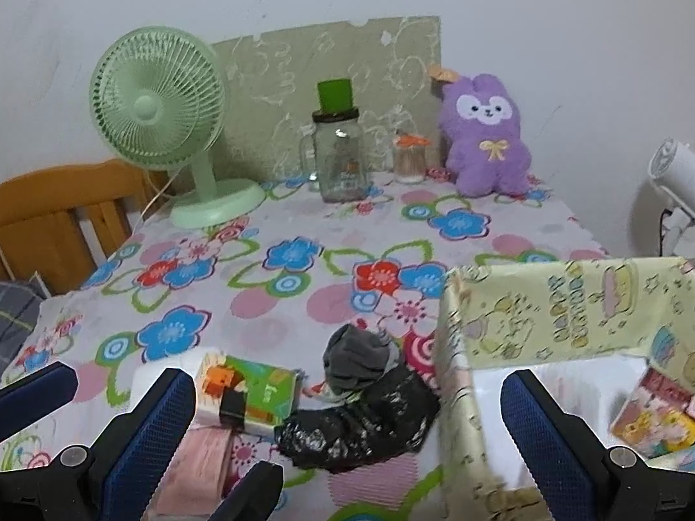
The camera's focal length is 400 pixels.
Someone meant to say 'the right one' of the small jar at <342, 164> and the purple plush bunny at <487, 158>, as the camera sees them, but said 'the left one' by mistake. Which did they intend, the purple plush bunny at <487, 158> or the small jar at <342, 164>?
The purple plush bunny
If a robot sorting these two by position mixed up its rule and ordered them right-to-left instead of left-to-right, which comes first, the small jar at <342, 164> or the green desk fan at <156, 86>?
The small jar
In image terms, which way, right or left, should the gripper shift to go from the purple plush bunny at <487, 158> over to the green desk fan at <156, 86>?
Left
